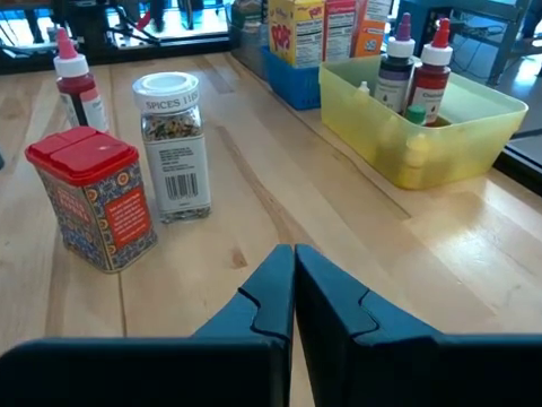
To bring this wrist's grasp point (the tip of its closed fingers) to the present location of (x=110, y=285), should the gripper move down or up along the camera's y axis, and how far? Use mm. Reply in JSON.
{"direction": "down", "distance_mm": 37}

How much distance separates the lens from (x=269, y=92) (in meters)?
0.525

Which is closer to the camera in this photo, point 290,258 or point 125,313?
point 290,258

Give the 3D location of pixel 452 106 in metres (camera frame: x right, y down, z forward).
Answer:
(0.197, -0.105, 0.402)

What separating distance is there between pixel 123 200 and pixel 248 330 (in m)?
0.197

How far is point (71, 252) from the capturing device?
26.9cm

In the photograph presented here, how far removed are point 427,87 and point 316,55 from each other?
140 millimetres

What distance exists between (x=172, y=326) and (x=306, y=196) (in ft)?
0.532

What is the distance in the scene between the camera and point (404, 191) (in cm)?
33.6

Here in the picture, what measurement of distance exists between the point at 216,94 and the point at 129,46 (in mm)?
235

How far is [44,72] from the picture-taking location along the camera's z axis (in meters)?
0.587

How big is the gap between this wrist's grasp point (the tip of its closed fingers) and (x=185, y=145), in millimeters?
175

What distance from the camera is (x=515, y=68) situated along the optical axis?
10.097 ft

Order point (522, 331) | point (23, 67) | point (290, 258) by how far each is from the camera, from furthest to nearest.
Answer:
point (23, 67) > point (522, 331) > point (290, 258)

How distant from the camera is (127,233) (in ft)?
0.808

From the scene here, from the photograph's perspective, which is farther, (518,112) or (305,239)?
(518,112)

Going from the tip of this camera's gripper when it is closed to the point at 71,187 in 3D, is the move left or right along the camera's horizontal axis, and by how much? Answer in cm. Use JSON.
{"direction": "left", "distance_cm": 12.7}

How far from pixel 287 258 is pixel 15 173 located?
36.4 centimetres

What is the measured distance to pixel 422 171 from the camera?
322 millimetres

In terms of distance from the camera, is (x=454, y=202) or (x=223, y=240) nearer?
(x=223, y=240)

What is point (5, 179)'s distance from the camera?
0.343m

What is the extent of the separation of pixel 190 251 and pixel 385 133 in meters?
0.199

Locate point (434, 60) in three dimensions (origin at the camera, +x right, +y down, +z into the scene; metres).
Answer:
(0.160, -0.140, 0.362)

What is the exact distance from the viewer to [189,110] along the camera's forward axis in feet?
0.814

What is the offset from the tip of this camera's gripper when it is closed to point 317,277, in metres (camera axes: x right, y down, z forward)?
(0.002, -0.002, -0.026)

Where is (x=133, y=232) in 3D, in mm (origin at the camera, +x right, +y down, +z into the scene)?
(-94, 20, 251)

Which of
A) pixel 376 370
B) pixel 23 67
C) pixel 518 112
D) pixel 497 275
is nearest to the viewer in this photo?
pixel 376 370
